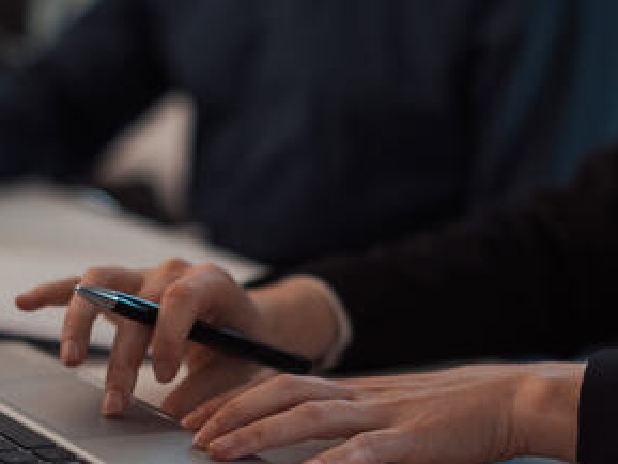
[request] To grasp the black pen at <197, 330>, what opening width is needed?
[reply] 0.4 inches
